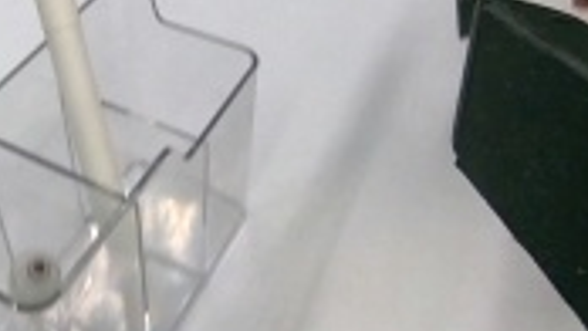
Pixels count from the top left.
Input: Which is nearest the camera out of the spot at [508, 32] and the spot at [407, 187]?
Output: the spot at [508, 32]
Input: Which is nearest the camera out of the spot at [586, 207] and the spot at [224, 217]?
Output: the spot at [586, 207]
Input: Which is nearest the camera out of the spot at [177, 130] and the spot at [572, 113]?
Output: the spot at [572, 113]
